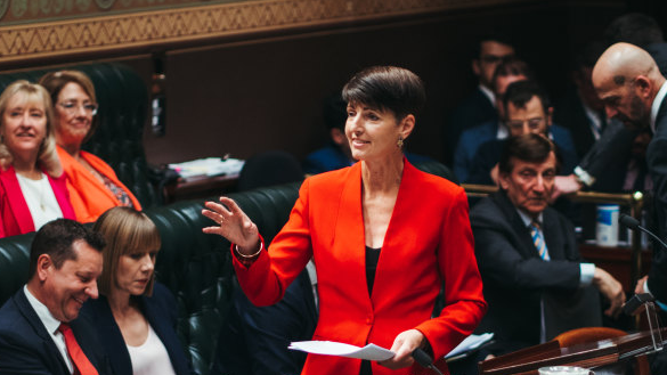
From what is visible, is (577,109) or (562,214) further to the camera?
(577,109)

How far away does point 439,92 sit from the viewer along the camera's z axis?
49.5ft

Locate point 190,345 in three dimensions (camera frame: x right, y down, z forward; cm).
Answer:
(-50, 56, 771)

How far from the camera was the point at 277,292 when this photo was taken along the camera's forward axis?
5.00m

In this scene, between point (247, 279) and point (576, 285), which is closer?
point (247, 279)

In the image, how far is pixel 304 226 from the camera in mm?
5129

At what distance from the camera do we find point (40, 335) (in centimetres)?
586

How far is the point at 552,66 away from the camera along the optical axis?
55.6 feet

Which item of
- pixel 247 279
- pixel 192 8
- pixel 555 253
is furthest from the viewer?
pixel 192 8

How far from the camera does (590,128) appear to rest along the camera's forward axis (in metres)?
12.7

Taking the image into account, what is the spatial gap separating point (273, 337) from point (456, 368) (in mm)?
756

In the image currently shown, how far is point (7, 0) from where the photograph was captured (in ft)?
32.0

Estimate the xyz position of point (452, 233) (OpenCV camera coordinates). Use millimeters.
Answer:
(271, 104, 5005)

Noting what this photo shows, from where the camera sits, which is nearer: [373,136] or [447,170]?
[373,136]

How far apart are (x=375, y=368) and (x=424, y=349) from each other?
16 centimetres

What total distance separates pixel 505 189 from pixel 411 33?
587cm

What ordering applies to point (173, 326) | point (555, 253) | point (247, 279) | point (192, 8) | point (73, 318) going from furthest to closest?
point (192, 8) > point (555, 253) > point (173, 326) > point (73, 318) > point (247, 279)

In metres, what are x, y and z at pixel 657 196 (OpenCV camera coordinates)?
(1.00, 0.03, 6.75)

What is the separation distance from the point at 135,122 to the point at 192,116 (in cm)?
109

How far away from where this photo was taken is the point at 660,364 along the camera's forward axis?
20.5 ft

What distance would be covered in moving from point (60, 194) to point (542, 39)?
8598mm

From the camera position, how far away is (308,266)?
730 centimetres

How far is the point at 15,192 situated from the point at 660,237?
8.49 ft
